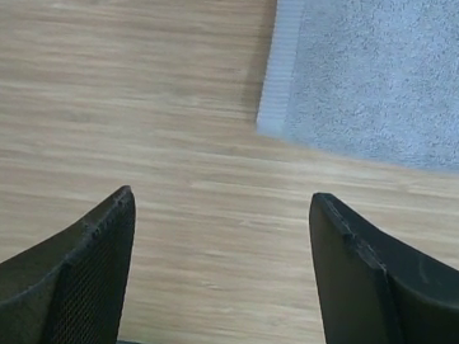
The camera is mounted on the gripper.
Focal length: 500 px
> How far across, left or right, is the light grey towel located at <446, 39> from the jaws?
115 mm right, roughly.
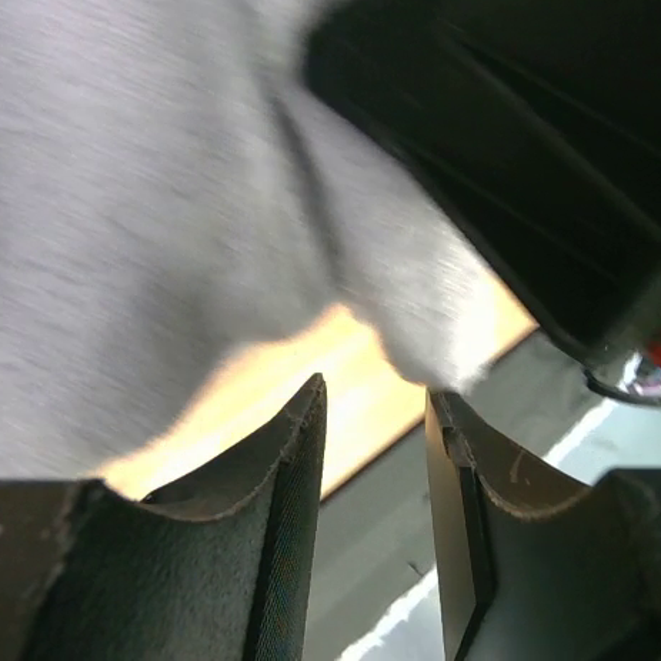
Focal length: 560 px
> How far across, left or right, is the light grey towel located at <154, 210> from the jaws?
41 mm left, roughly.
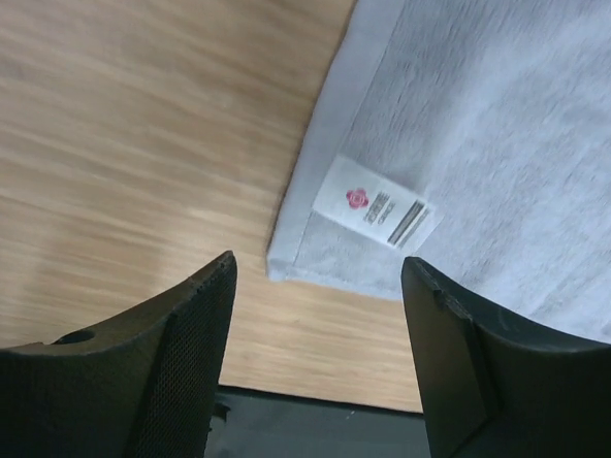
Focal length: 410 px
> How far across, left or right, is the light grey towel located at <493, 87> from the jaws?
68 mm right, roughly.
